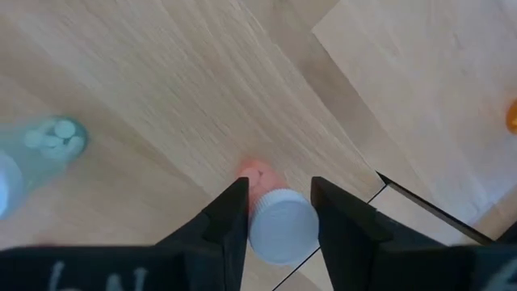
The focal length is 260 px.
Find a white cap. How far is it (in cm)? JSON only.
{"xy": [284, 223], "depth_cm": 9.2}
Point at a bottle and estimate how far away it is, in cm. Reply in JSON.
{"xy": [42, 145], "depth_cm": 11.6}
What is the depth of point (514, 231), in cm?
28.4
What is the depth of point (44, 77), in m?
0.120
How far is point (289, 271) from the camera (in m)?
0.180
